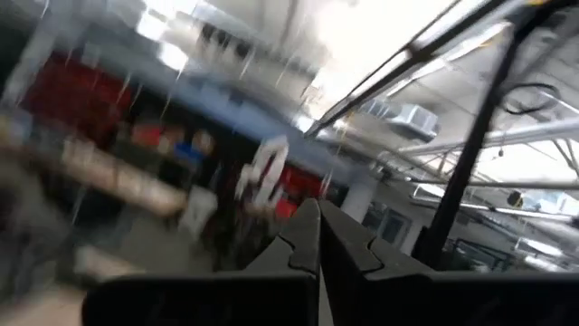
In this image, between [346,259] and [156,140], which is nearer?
[346,259]

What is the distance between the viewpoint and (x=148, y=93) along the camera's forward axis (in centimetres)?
436.0

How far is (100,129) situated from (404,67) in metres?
4.065

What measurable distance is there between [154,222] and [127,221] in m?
1.784

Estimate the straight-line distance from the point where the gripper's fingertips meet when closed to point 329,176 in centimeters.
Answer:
500.2

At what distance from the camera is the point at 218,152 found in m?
4.583

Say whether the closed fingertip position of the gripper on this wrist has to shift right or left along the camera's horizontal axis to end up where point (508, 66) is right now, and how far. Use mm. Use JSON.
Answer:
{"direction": "right", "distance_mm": 531}

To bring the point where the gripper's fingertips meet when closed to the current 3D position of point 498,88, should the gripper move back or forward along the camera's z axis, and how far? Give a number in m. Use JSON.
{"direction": "forward", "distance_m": 0.609}

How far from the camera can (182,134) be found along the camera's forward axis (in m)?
4.465

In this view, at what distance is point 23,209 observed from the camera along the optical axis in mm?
2666

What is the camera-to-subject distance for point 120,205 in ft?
8.175

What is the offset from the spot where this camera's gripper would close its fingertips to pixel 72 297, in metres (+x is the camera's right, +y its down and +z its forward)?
(-0.442, 0.241, 0.462)

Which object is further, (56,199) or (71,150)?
(56,199)

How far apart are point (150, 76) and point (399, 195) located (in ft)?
14.937

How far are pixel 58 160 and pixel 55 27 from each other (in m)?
3.373

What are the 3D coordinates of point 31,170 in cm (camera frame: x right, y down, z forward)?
(-285.0, 5.6, 317.0)

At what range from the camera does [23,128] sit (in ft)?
6.800

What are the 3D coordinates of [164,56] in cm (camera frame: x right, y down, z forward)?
(-192.5, -164.5, 439.6)

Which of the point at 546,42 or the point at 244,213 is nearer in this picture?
the point at 546,42

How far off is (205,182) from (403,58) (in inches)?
134.47

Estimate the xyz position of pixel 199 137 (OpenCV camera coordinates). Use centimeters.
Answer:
(-142.5, -43.9, 452.6)

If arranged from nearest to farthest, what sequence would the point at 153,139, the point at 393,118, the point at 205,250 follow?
the point at 393,118 < the point at 205,250 < the point at 153,139

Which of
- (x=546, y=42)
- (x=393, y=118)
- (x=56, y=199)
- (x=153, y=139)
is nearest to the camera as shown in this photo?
(x=546, y=42)

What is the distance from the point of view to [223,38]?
153.22 inches

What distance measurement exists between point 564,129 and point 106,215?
13.065 feet

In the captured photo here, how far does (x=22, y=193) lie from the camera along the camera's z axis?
237.3cm

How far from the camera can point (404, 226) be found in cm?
515.6
